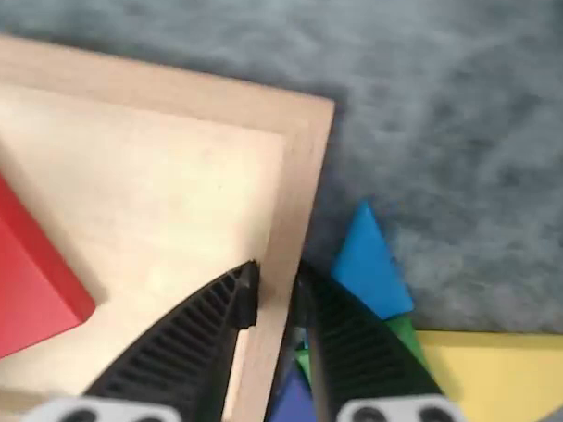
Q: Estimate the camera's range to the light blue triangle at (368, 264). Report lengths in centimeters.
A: It's roughly 12 centimeters from the lens.
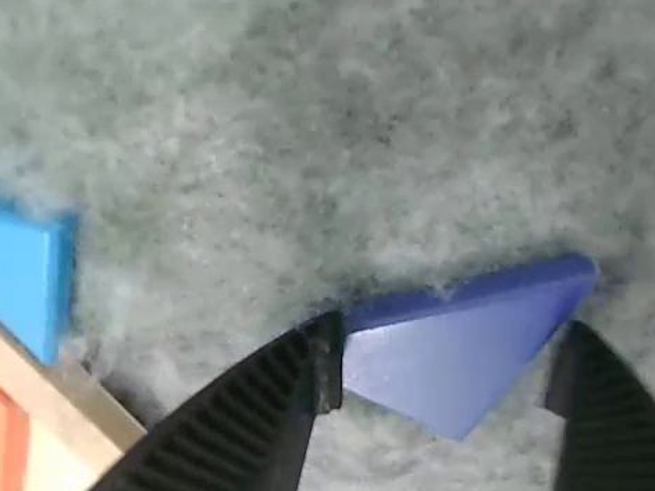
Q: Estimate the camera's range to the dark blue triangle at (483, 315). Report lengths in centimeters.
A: It's roughly 11 centimeters from the lens.
